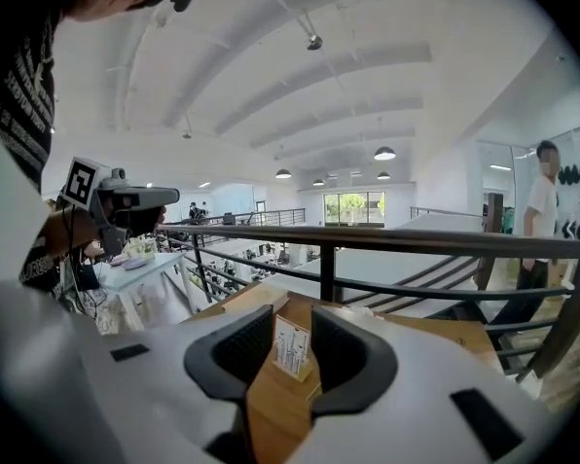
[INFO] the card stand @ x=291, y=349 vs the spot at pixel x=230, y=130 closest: The card stand @ x=291, y=349
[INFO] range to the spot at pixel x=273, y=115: 3.31 meters
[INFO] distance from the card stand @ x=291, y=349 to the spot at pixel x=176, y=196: 0.38 meters
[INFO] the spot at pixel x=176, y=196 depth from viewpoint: 0.21 meters
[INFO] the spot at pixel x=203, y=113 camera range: 2.74 meters
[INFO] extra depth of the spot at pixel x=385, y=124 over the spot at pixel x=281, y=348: 2.96 meters
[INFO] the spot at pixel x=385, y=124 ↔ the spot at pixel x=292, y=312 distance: 5.23 meters
